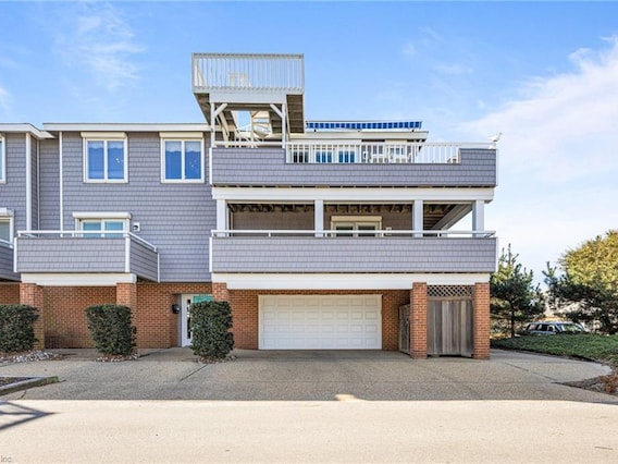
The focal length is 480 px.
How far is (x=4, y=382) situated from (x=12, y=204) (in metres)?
9.14

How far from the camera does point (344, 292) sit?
17096 millimetres

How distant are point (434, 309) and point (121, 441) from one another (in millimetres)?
10598

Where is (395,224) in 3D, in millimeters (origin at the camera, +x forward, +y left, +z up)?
(17590, -3210, 263)

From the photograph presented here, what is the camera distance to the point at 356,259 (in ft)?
46.9

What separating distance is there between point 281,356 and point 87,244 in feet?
21.7

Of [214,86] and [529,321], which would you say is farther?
[529,321]

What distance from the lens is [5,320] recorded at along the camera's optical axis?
1331cm

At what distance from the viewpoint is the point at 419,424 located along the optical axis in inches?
272

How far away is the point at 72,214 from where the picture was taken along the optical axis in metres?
16.6

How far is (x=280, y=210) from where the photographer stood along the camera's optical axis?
17270 millimetres

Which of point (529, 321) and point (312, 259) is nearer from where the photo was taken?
point (312, 259)

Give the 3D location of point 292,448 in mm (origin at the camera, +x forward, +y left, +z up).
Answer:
(5821, 204, -2632)

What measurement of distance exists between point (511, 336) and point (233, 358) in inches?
550

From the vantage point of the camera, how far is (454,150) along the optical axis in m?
14.8

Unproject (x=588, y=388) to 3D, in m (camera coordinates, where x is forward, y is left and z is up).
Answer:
(9.74, -5.79, -3.24)

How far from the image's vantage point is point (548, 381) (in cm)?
1040

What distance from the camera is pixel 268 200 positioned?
15.0 meters

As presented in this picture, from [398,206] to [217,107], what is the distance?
7.01 m

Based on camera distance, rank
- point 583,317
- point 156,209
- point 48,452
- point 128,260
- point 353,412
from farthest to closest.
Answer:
1. point 583,317
2. point 156,209
3. point 128,260
4. point 353,412
5. point 48,452

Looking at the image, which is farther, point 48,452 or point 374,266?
point 374,266

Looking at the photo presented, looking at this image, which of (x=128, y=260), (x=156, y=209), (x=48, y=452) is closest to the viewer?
(x=48, y=452)

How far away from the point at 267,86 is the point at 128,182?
5853mm
